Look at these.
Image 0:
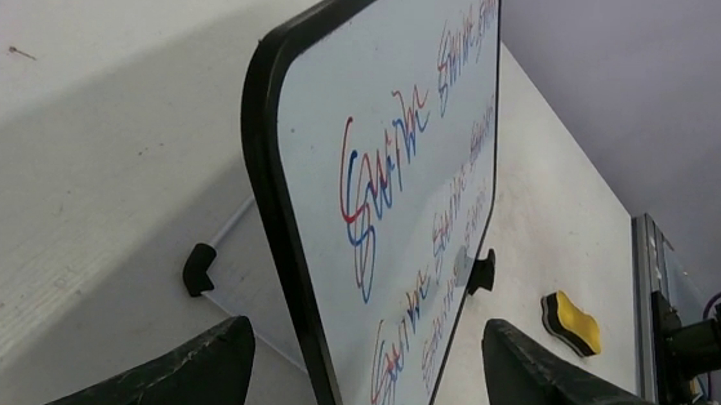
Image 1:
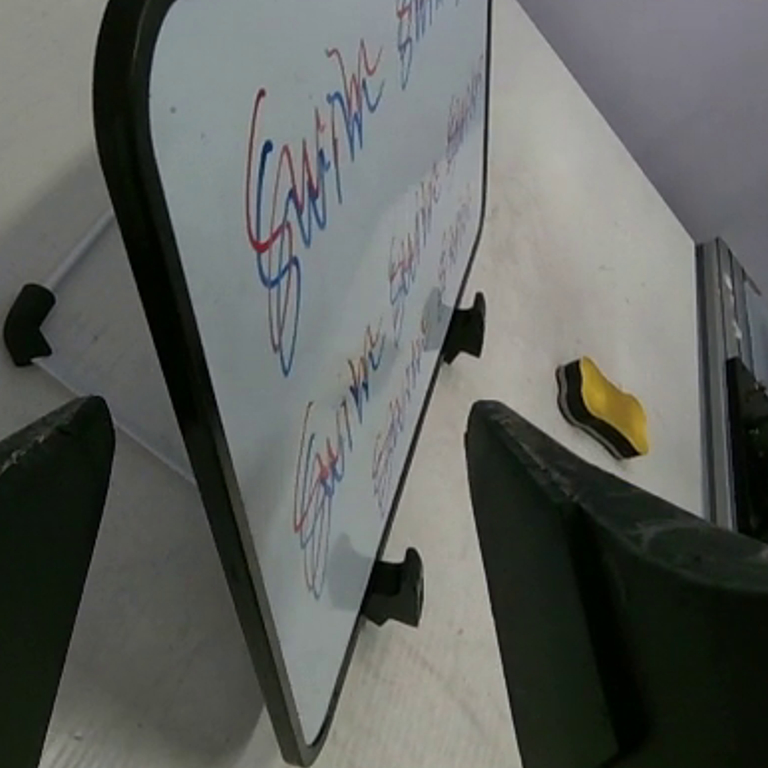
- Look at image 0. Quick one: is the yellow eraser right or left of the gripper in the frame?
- Right
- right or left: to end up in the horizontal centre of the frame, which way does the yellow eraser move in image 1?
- Left
